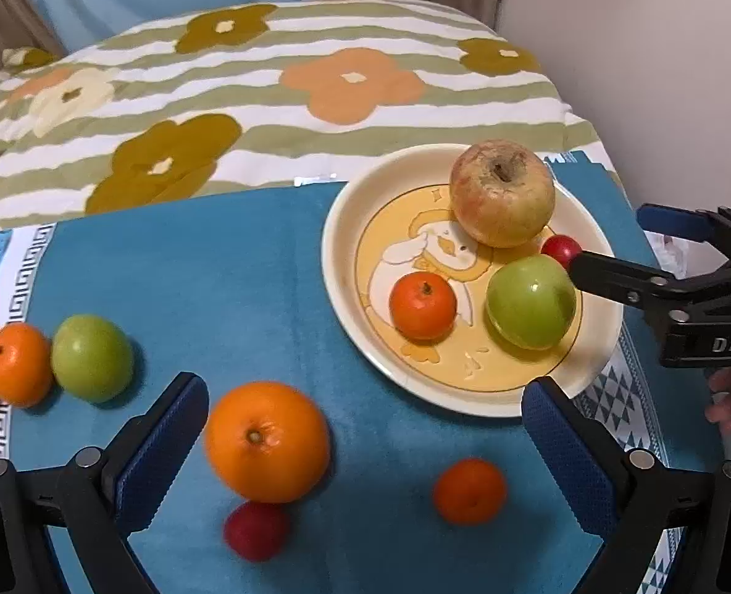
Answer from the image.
Query: From the camera, how far is the spot at pixel (364,173)?
Result: ~24.3 centimeters.
Query: At which pixel can you see a red fruit, and how far away, in cm?
Result: (255,531), 14.8 centimeters
Query: Where in the image do you see a lone mandarin, and how far from the camera (in cm)?
Result: (470,491), 15.8 centimeters
Query: Give the pixel coordinates of a blue cloth.
Result: (258,275)
